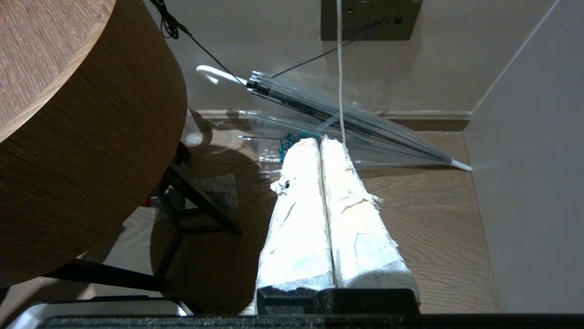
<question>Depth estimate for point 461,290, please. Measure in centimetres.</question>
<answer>Point 461,290 sits about 66.2 centimetres away.</answer>
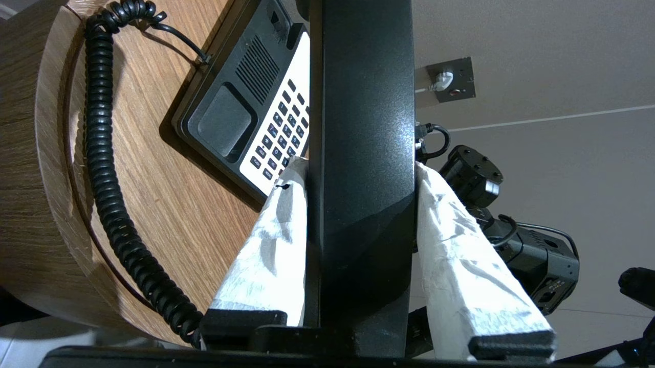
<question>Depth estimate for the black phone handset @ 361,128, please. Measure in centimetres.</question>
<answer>The black phone handset @ 361,128 sits about 9.9 centimetres away.</answer>
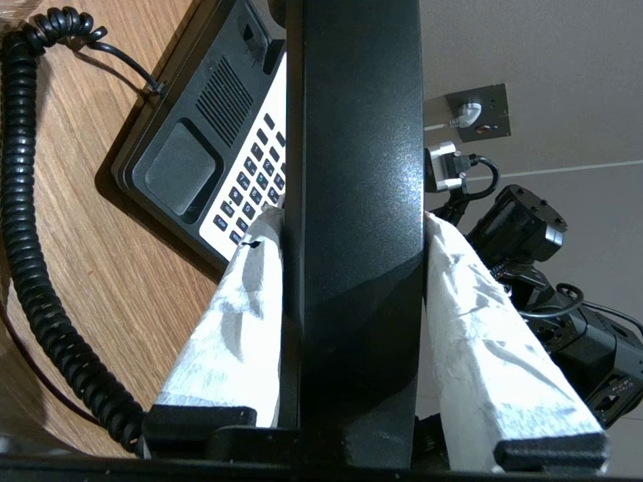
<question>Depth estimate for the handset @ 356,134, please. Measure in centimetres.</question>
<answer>The handset @ 356,134 sits about 10.0 centimetres away.</answer>
